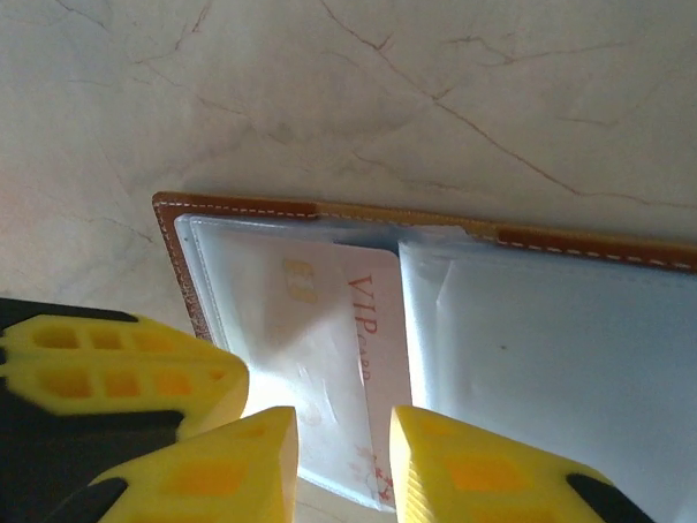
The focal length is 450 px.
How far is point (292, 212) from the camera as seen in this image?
114 mm

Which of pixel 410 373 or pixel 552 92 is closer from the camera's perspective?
pixel 552 92

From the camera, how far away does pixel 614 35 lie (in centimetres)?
6.7

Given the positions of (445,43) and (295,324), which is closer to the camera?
(445,43)

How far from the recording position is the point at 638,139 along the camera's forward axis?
0.071 meters

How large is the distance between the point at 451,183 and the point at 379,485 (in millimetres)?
104

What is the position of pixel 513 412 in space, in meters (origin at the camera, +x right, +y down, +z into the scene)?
(0.037, 0.034, 0.103)

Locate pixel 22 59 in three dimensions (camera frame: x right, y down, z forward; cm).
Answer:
(-11.0, -6.8, 14.8)

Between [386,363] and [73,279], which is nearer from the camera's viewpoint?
[386,363]

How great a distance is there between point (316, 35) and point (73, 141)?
0.110 meters

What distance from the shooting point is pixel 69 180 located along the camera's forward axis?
16.7 centimetres

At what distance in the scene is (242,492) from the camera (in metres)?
0.060

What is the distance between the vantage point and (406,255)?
0.099 m

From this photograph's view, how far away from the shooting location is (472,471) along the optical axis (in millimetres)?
70

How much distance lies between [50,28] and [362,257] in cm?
12.0

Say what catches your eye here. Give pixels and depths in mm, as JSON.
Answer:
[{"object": "desk", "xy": [433, 73], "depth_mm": 82}, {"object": "card", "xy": [318, 326], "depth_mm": 124}]

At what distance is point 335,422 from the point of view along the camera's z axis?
0.141m

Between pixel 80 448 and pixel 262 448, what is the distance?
0.041 m
